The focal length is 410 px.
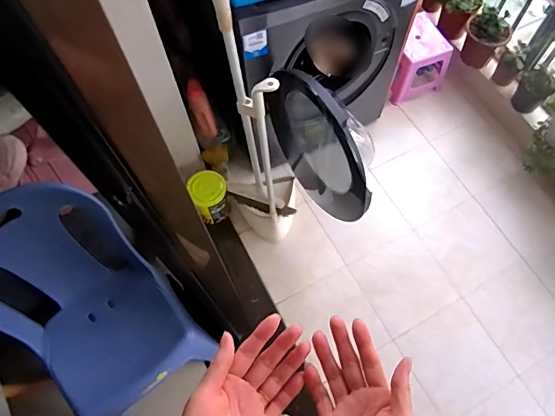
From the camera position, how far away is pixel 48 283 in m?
1.064

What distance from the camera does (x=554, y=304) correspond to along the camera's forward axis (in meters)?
1.355

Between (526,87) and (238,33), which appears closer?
(238,33)

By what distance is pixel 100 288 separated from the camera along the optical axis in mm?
1117

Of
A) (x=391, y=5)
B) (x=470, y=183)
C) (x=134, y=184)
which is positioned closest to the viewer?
(x=134, y=184)

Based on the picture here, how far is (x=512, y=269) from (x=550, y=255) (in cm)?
24.3

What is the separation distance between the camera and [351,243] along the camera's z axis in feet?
4.910

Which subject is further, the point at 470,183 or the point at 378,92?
the point at 470,183

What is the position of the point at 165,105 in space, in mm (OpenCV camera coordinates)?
(-353, -328, 1341)

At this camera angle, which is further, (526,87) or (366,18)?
(526,87)

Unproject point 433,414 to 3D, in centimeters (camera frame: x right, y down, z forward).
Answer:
(49.9, 66.0, 128.3)

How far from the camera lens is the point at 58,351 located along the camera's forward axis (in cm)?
106.5

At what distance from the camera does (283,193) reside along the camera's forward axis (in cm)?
158.2

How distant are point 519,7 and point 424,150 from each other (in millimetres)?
647

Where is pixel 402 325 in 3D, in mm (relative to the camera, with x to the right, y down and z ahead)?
(433, 406, 1394)

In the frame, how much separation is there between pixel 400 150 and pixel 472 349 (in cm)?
80.6

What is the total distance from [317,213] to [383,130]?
0.495 meters

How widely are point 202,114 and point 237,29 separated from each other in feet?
1.466

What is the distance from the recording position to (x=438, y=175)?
1613 mm

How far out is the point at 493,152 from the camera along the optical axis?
1684mm

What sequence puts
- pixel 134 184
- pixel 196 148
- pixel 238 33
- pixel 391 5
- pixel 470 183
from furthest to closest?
pixel 470 183 → pixel 196 148 → pixel 391 5 → pixel 238 33 → pixel 134 184

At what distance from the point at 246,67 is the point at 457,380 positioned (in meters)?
1.179

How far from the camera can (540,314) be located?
1.370 metres
